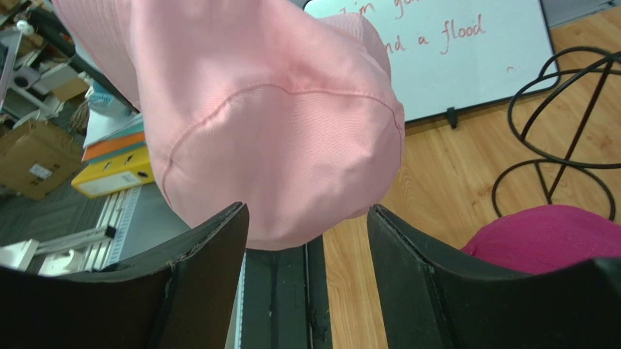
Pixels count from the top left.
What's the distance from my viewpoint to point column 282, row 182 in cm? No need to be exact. About 20 cm from the camera.
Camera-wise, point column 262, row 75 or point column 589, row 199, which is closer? Pretty sure it's point column 262, row 75.
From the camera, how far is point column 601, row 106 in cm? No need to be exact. Estimated at 51 cm.
